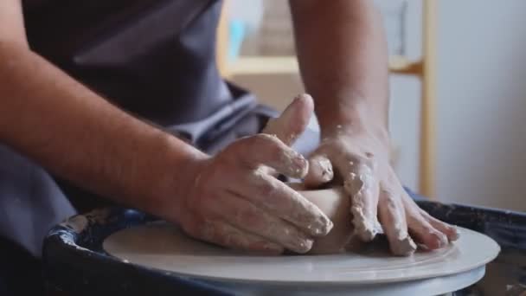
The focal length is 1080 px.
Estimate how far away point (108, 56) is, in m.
1.27
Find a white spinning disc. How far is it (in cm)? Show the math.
Position in the image: (294, 267)
Endpoints: (104, 247), (484, 264)
Apparent span = sqrt((484 - 104)**2 + (264 - 247)**2) = 380 px
Real span ~ 31.5 cm
Depth = focal length * real span / apparent span = 1080 * 31.5 / 380 = 89.5 cm
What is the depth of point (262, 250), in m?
0.91
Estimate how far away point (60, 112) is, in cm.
100.5
